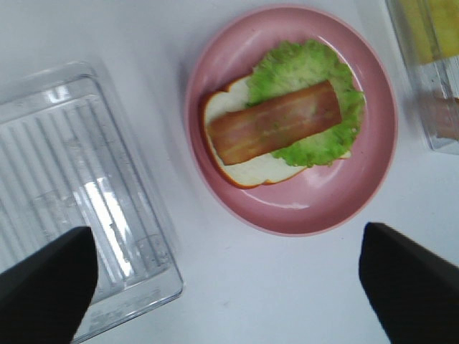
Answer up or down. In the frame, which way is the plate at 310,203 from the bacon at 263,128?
down
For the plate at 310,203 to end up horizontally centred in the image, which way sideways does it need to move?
left
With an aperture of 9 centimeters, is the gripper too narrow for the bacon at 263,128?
nope
